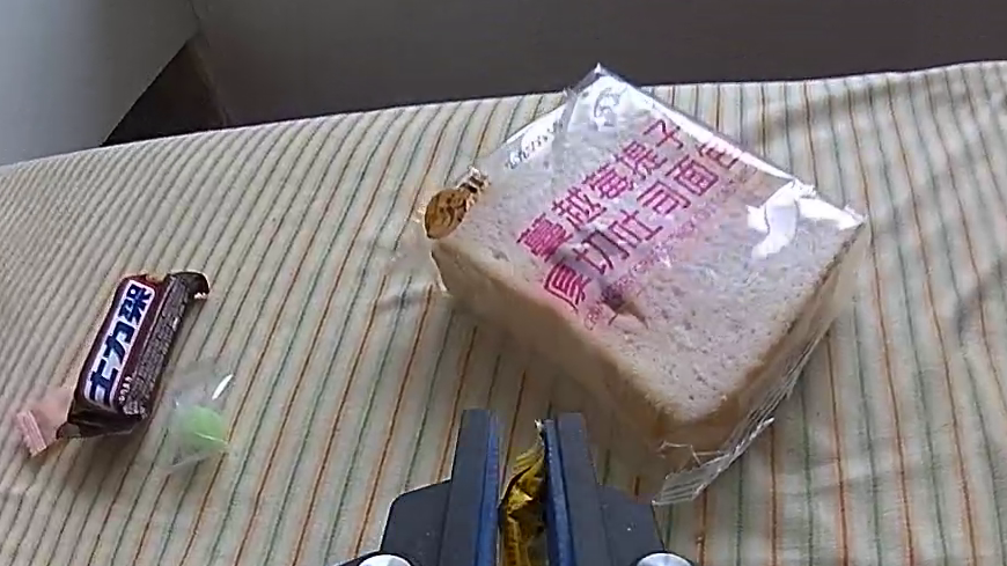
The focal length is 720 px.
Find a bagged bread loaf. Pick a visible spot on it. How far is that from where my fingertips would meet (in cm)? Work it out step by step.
Where the fingertips would meet: pixel (517, 449), depth ≈ 12.9 cm
Bagged bread loaf: pixel (647, 274), depth ≈ 17.9 cm
Ahead = object depth − fingertip depth = 17.9 − 12.9 = 5.0 cm
Right of the fingertips ≈ 3.3 cm
Down from the fingertips ≈ -3.1 cm
Total distance = √(ahead² + right² + down²) = √(5.0² + 3.3² + (-3.1)²) = 6.7 cm
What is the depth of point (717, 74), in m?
0.713
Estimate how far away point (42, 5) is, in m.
0.544
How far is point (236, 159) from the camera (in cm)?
31.7
